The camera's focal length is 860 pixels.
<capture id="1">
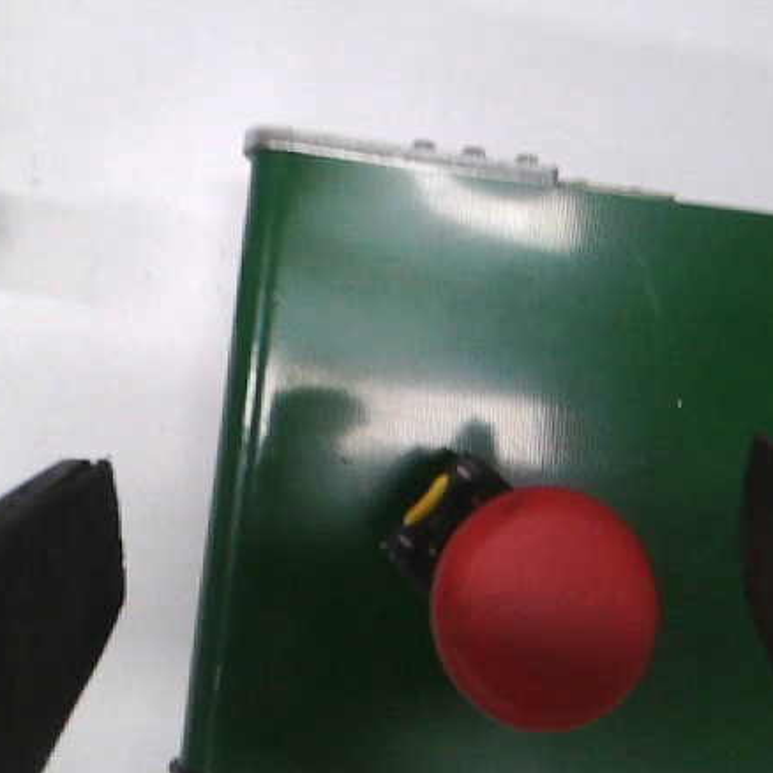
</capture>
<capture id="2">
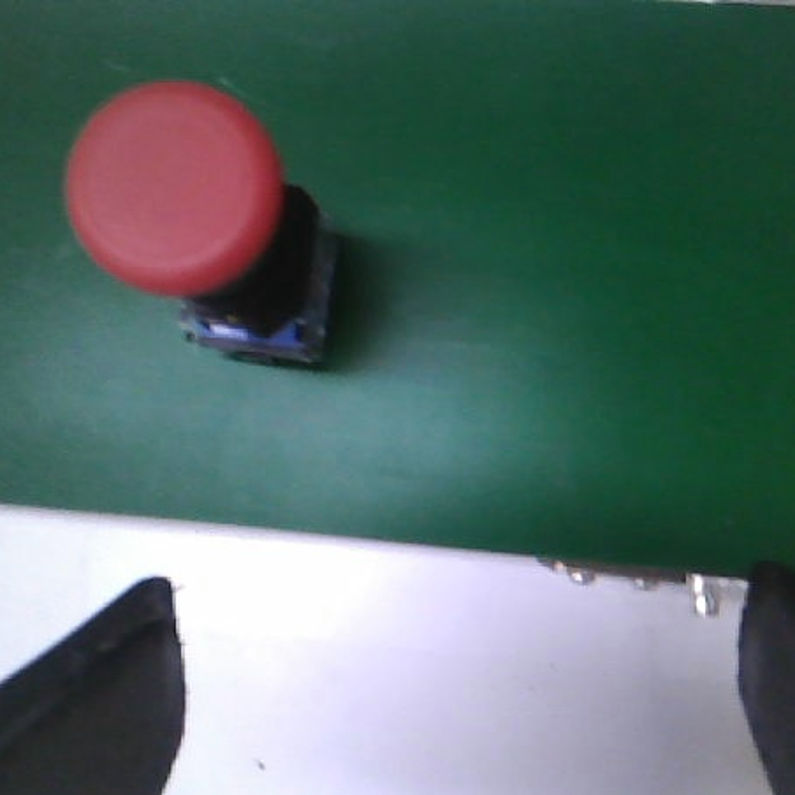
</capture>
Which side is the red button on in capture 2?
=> Left.
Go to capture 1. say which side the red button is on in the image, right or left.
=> Right.
